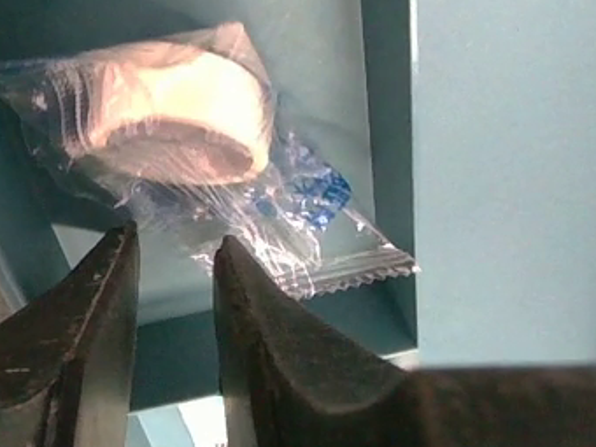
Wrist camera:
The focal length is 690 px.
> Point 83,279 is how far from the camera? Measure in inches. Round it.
4 in
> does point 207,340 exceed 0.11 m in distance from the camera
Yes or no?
yes
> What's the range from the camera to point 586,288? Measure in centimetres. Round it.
20 cm
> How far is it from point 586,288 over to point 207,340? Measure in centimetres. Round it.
10 cm
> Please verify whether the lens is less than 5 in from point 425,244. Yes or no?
no
